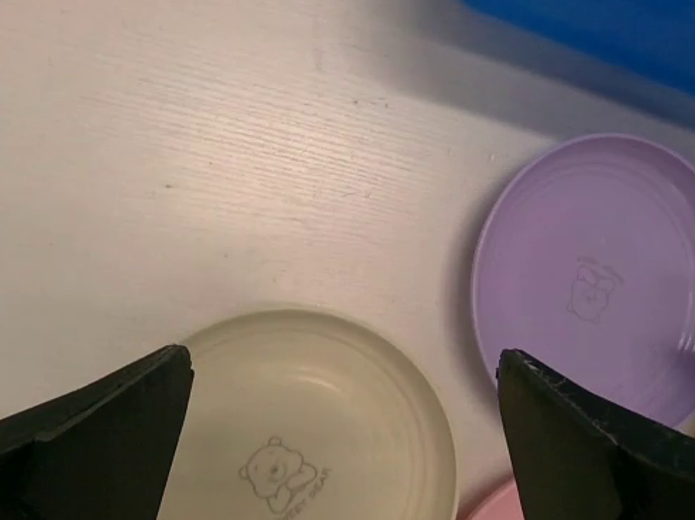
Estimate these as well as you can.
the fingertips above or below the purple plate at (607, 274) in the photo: Below.
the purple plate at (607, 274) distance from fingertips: 0.281 m.
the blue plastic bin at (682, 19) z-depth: 0.275 m.
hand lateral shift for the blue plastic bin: Right by 0.164 m.
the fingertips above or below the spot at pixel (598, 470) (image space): Above.
